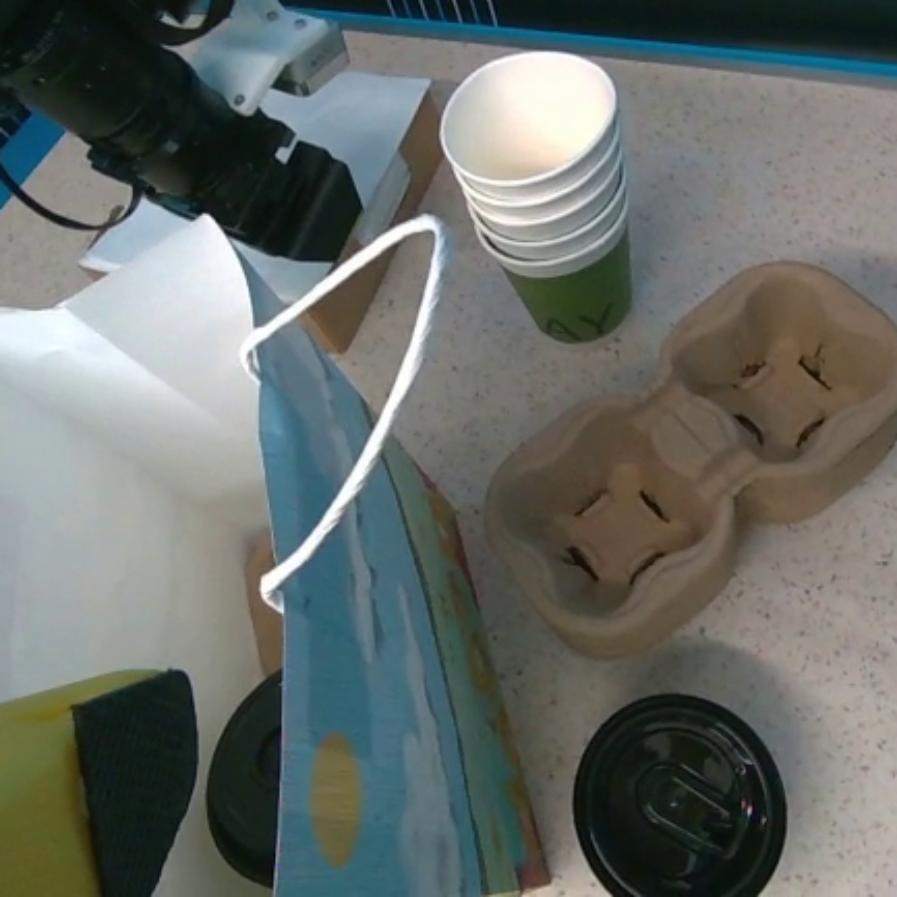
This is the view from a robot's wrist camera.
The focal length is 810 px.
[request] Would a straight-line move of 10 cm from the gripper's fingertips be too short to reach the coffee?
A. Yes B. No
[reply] A.
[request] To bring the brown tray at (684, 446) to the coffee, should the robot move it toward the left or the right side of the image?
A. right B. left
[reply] B.
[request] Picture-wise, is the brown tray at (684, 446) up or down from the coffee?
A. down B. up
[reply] B.
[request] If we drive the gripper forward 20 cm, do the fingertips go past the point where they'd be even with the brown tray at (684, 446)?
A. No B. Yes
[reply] A.
